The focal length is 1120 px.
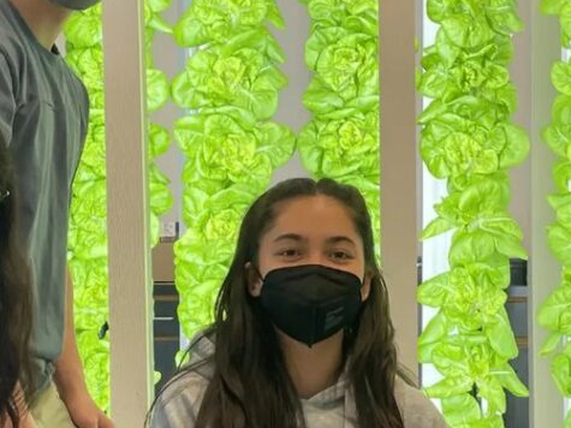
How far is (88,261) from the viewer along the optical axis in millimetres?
2534

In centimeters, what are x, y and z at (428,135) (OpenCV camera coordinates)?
(31, -17, 239)

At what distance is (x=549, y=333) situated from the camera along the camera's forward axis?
266 cm

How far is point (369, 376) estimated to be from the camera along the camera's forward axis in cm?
179

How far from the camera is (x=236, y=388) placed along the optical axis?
175 cm

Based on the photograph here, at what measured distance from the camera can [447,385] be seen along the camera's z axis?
2.40 meters

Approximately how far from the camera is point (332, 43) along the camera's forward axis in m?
2.39

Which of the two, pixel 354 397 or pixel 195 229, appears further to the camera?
pixel 195 229

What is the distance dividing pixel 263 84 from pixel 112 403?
28.4 inches

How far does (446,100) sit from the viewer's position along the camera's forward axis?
2.38m

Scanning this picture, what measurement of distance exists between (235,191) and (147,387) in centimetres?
44

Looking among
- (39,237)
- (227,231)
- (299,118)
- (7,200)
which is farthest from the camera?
(299,118)

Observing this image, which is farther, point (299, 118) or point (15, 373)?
point (299, 118)

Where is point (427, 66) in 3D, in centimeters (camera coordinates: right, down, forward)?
(31, -32, 240)

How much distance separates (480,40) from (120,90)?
29.7 inches

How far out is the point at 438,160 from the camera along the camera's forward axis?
7.76 ft

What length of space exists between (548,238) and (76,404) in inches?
41.3

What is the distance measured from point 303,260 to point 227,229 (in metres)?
0.65

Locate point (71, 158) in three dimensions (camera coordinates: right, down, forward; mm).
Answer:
(-377, -101, 2036)

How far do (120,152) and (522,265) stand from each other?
198 centimetres

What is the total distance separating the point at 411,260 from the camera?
2130 mm

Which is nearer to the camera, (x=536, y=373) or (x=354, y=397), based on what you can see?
(x=354, y=397)

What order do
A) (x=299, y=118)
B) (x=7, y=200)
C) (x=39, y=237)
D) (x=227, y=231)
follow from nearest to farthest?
(x=7, y=200) → (x=39, y=237) → (x=227, y=231) → (x=299, y=118)
